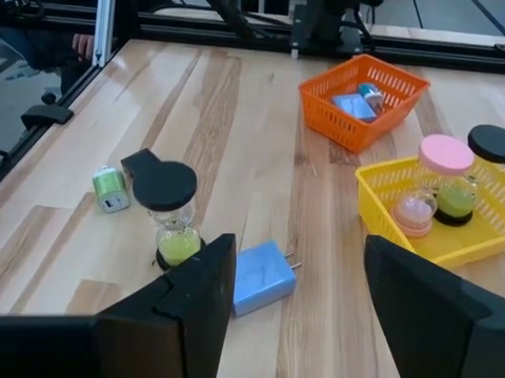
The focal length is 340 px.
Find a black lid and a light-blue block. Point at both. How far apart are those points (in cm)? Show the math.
Black lid: pixel (493, 142), depth ≈ 29.9 cm
Light-blue block: pixel (264, 274), depth ≈ 28.2 cm
Offset in the image plane ≈ 23.2 cm
Depth offset = 29.9 - 28.2 = 1.7 cm
Distance = √(offset in the image plane² + depth offset²) = √(23.2² + 1.7²) = 23.3 cm
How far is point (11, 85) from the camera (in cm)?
192.0
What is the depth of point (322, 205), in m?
0.374
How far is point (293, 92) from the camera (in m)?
0.528
